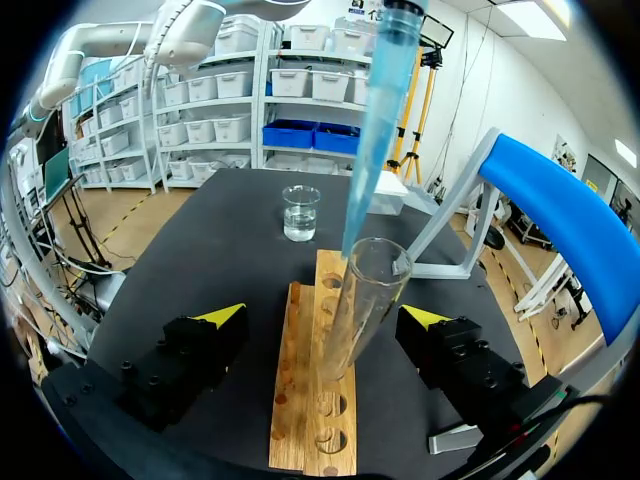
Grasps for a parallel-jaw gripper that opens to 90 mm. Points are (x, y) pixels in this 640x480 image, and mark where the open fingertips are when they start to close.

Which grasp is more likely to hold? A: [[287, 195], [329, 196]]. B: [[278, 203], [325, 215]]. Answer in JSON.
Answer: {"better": "B", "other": "misses"}

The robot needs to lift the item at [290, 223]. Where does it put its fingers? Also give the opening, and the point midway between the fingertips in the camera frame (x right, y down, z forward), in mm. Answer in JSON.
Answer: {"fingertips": [[276, 208], [323, 211]], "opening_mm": 83, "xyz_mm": [-42, -42, 367]}

